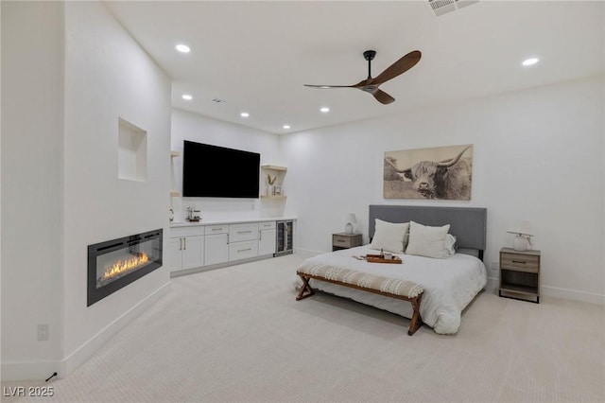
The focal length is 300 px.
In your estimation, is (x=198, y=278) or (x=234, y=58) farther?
(x=198, y=278)

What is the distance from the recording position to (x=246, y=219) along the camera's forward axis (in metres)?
6.25

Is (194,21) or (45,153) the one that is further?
(194,21)

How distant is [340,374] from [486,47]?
327 cm

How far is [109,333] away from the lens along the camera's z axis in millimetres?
2555

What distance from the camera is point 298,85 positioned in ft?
13.0

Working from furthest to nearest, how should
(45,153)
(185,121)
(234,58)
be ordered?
(185,121), (234,58), (45,153)

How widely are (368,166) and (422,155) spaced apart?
3.40 feet

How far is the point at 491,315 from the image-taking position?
127 inches

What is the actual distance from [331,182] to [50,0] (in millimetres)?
4886

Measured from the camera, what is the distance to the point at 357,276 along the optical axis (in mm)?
3160

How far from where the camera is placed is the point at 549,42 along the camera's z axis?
2.82m

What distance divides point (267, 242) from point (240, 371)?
3.97 meters

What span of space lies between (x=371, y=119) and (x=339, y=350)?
4321 millimetres

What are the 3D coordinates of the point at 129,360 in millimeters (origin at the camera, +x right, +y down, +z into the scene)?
(-1316, 1215, 2260)

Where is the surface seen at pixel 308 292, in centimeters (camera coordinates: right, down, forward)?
(8, 118, 383)

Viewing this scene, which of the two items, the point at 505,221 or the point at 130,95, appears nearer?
the point at 130,95

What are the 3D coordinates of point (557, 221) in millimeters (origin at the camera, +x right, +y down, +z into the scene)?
(3303, 264, 3840)

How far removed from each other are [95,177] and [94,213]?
0.28 metres

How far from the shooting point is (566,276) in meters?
3.79

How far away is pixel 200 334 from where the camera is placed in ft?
8.89

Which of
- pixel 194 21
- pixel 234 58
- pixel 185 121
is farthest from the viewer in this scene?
pixel 185 121

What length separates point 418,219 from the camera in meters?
4.80
